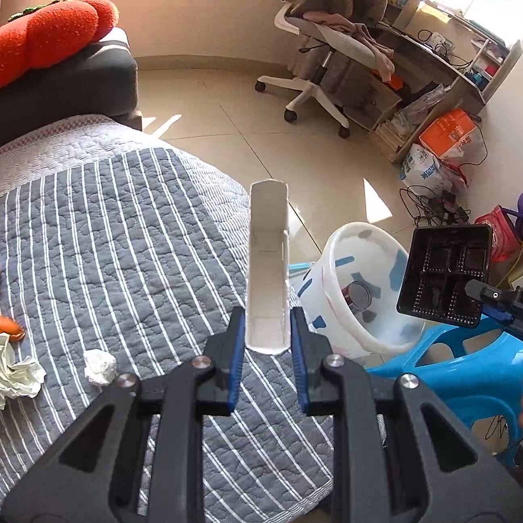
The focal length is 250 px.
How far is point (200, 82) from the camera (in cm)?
103.6
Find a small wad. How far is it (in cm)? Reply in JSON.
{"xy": [99, 366], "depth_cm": 16.2}
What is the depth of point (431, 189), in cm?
109.1
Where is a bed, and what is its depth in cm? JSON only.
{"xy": [125, 225], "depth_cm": 25.2}
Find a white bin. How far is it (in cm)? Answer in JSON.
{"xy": [362, 290], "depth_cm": 40.3}
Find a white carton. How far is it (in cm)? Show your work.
Location: (268, 258)
Edge pixels: (247, 267), (288, 267)
Apparent span = 288 − 247 = 41 px
Physical span ≈ 2.0 cm
Depth = focal length × physical span / apparent span = 250 × 2.0 / 41 = 12.2 cm
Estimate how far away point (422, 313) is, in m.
0.238
